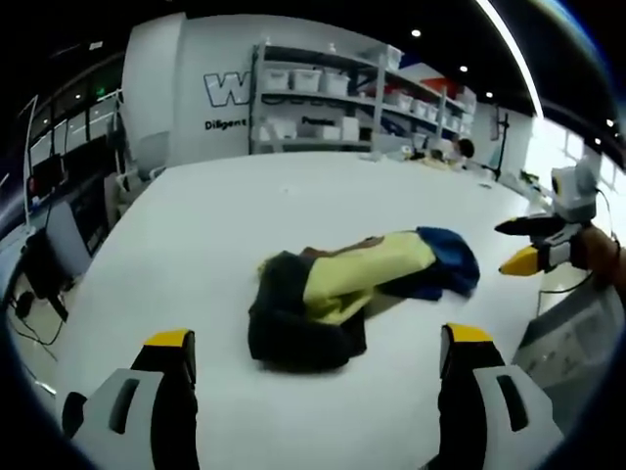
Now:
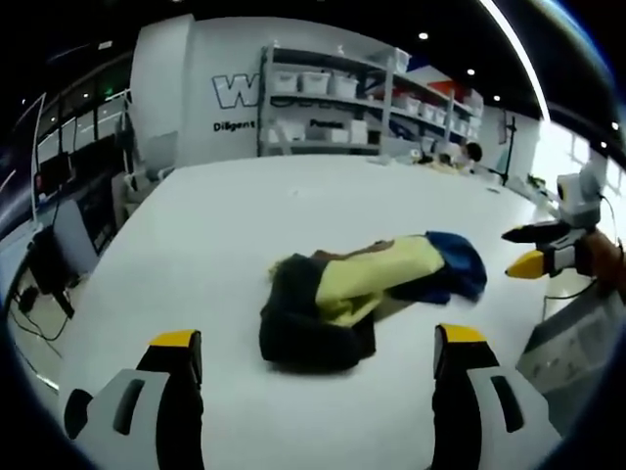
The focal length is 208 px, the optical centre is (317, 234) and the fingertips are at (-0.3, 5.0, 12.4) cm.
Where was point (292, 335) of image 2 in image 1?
[280, 333]
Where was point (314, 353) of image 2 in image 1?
[303, 352]
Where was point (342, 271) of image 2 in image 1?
[331, 268]
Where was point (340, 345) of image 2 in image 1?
[329, 343]
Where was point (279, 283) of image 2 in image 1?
[267, 281]
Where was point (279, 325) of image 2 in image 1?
[266, 323]
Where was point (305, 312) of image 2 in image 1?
[293, 310]
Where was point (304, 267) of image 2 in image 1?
[292, 265]
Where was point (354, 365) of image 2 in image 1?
[344, 364]
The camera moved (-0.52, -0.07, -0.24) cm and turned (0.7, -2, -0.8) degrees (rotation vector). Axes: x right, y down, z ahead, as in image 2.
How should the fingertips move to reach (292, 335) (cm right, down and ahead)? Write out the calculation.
Same point in image 1: (280, 333)
Lens distortion: small
Corrected for the turn = (280, 333) rotated by (-0.7, 2, 0.8) degrees = (286, 335)
Shift in x = 286 − 292 = -6 px, too small to triangulate
Depth by eye ≈ 15.5 cm
Right of the camera ≈ -2.0 cm
Down from the camera ≈ 8.2 cm
From the fingertips = (right, down, depth) − fingertips = (-2.0, 8.2, 15.5) − (-0.3, 5.0, 12.4) = (-1.7, 3.2, 3.1) cm
Between the fingers? no
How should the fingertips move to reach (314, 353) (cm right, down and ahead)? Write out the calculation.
Same point in image 1: (303, 352)
Lens distortion: too large to triangulate
Depth by eye ≈ 15.7 cm
Right of the camera ≈ -0.2 cm
Down from the camera ≈ 10.2 cm
From the fingertips = (right, down, depth) − fingertips = (-0.2, 10.2, 15.7) − (-0.3, 5.0, 12.4) = (0.1, 5.2, 3.3) cm
Between the fingers? no
